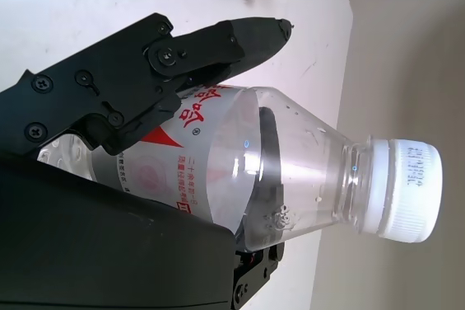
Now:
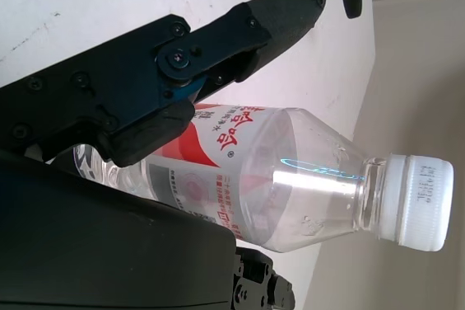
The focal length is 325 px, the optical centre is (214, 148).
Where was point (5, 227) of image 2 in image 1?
on the gripper
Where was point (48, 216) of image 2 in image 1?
on the gripper
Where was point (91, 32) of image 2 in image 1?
out of view
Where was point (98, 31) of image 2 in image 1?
out of view
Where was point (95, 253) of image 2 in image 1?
on the gripper
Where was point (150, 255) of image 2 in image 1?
on the gripper
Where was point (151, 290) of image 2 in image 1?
on the gripper
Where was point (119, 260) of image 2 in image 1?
on the gripper
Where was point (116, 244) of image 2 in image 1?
on the gripper
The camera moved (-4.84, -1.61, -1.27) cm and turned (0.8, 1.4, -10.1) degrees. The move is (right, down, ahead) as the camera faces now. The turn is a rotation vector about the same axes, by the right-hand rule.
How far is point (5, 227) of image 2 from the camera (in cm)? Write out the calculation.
In image 1: it moves with the camera, so can't triangulate
Estimated depth ≈ 4.9 cm
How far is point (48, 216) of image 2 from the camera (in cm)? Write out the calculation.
In image 1: it moves with the camera, so can't triangulate
Estimated depth ≈ 5.4 cm
